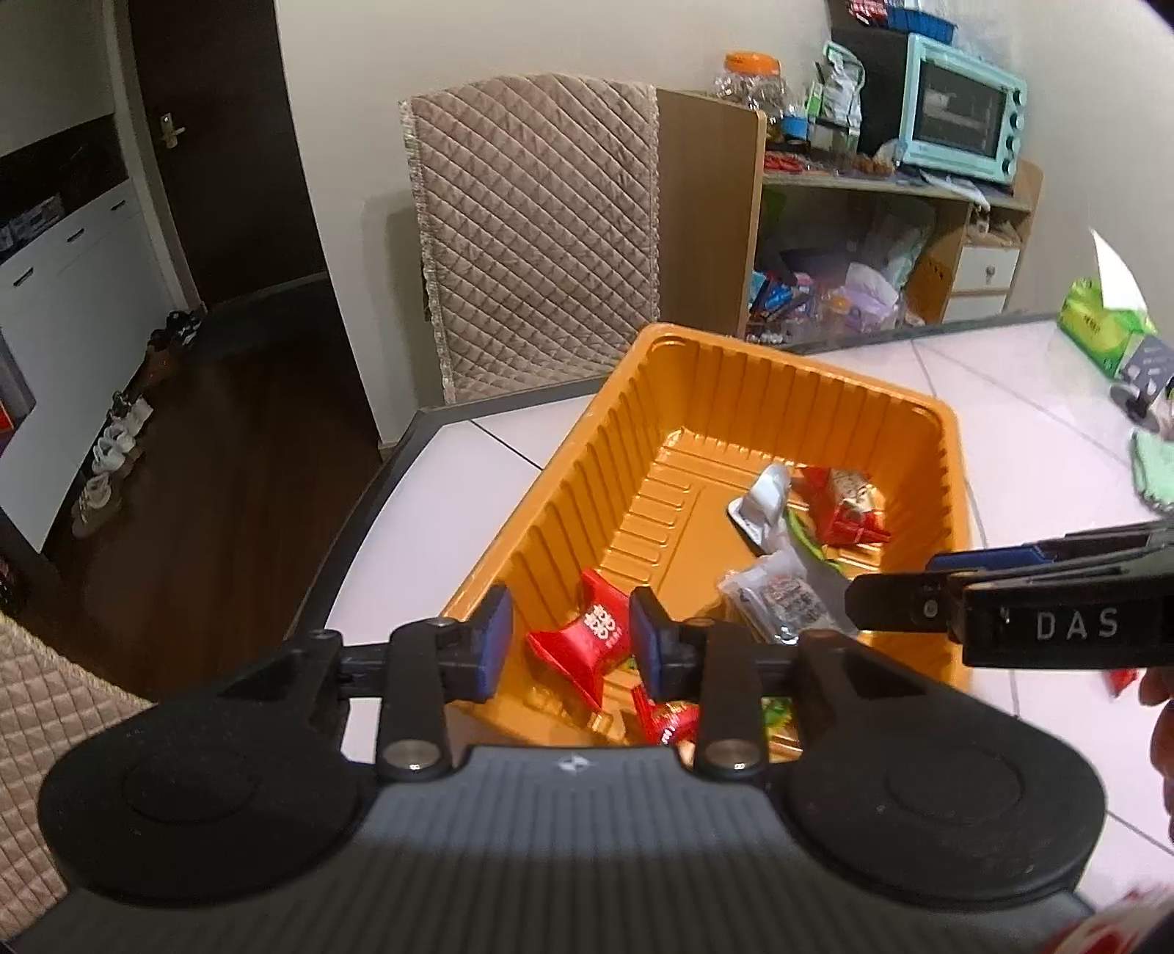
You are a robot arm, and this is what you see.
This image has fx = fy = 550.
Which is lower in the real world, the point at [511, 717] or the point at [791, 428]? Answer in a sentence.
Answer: The point at [791, 428] is lower.
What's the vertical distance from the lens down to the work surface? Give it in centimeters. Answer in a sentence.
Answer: It's 24.9 cm up.
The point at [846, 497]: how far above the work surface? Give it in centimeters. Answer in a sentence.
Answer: It's 3.5 cm up.
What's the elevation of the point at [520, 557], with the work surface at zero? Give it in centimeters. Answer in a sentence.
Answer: Its height is 6.1 cm.
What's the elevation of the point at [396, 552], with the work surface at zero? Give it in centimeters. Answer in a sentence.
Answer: Its height is 0.0 cm.
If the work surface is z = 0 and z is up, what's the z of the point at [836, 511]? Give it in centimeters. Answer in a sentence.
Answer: Its height is 3.0 cm.
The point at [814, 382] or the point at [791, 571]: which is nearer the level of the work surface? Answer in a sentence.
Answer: It's the point at [791, 571].
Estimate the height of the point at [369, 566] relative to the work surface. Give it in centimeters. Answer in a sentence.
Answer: Its height is 0.0 cm.
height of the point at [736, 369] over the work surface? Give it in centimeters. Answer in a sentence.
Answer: It's 5.6 cm up.
